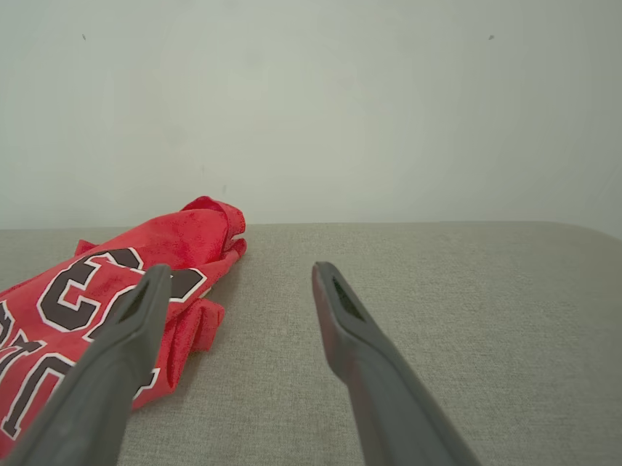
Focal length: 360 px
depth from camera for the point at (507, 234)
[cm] 42.4 centimetres.
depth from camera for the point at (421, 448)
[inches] 2.3 inches.
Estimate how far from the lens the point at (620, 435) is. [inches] 7.7 inches.
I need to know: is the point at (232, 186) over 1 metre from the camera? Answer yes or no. No.
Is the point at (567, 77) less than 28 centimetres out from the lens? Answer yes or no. No.
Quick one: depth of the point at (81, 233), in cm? 42.2 centimetres.
